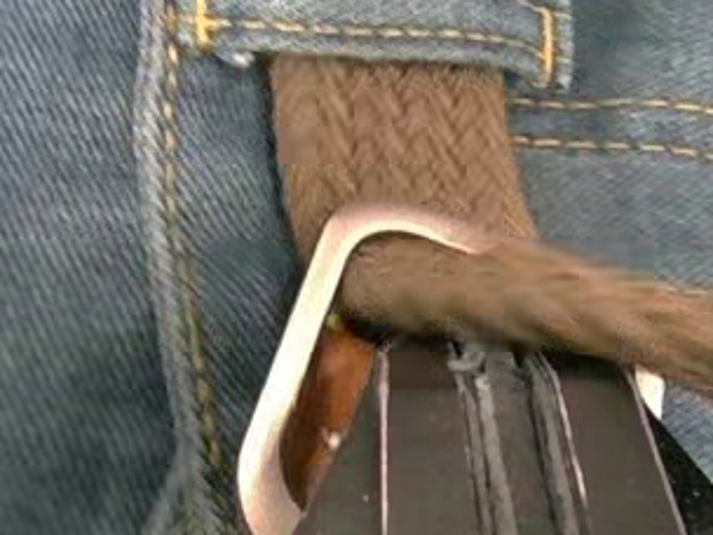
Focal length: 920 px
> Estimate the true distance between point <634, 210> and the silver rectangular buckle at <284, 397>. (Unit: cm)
5.0
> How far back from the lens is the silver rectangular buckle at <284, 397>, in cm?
8.4
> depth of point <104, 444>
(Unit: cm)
9.6
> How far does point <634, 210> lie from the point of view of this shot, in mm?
108
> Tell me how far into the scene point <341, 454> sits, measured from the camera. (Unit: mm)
67
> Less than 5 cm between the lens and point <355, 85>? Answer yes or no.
no
